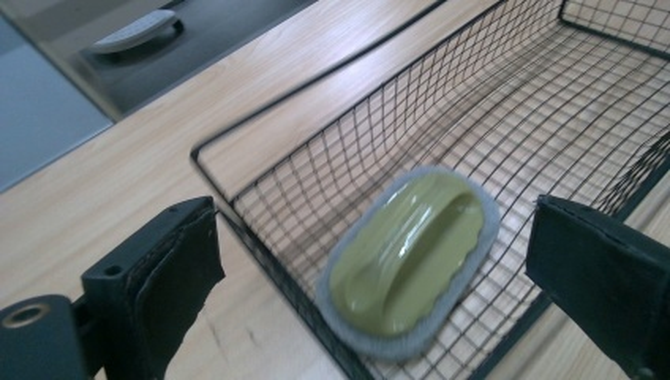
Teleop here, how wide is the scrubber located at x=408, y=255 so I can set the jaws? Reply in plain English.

78 mm or so.

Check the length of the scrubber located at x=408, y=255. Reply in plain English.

around 128 mm

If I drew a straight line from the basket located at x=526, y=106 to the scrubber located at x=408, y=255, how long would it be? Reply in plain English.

The distance is about 192 mm.

